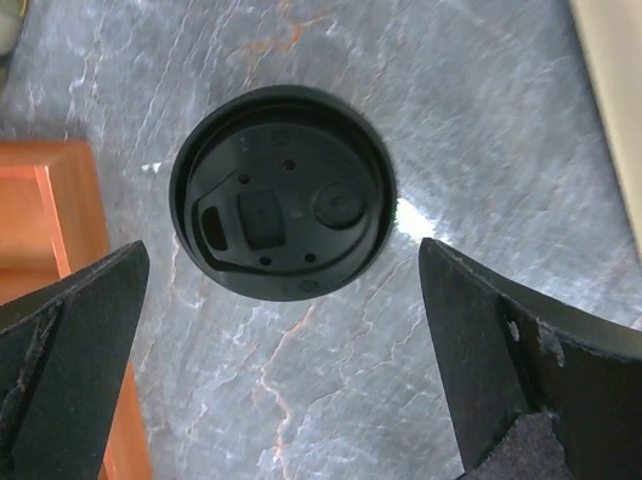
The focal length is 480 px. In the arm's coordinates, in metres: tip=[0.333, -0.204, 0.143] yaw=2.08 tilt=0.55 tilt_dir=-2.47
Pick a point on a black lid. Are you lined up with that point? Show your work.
Black lid: at (284, 186)
Where the gripper would land: (290, 217)
Error right in the image: about -0.002 m
Error up in the image: about 0.011 m
Image right, in the arm's axes = (cos(yaw), sin(yaw)) = (cos(2.08), sin(2.08)) = (-0.487, 0.873)
Image up, in the arm's axes = (-sin(yaw), cos(yaw)) = (-0.873, -0.487)
Move = error right * image right + error up * image up = -0.002 * (-0.487, 0.873) + 0.011 * (-0.873, -0.487) = (-0.009, -0.007) m
New position = tip + move = (0.333, -0.204) + (-0.009, -0.007) = (0.324, -0.211) m
Length of the move = sqrt((-0.009)^2 + (-0.007)^2) = 0.011 m
Lined up (within 0.02 m)? 0.011 < 0.02, so yes
